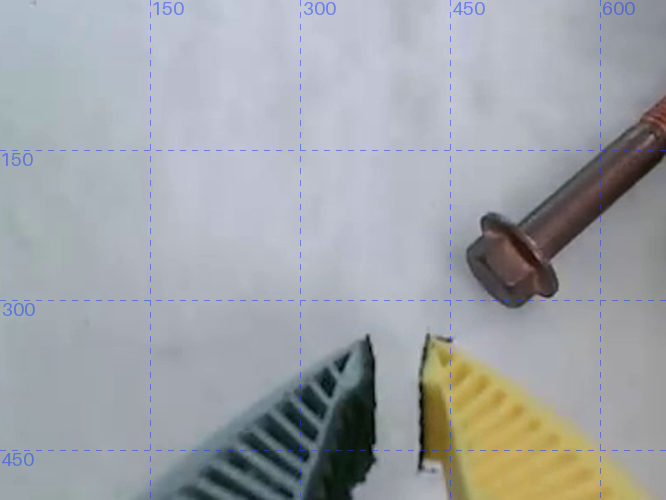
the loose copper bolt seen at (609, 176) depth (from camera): 15.0 cm.
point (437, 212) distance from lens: 16.2 cm.
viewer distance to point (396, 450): 15.2 cm.
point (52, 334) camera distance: 16.9 cm.
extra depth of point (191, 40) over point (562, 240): 3.3 cm.
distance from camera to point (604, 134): 16.0 cm.
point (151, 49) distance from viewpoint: 18.2 cm.
